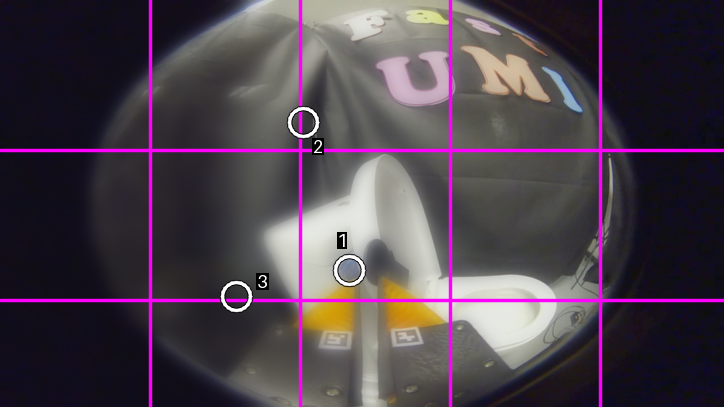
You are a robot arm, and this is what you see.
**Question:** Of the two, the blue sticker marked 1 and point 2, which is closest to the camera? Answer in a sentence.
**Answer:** Looking at the blue sticker marked 1 and point 2, what sits nearer the lens is the blue sticker marked 1.

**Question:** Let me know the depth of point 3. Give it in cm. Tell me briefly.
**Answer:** The distance from the camera to point 3 is 39.7 cm.

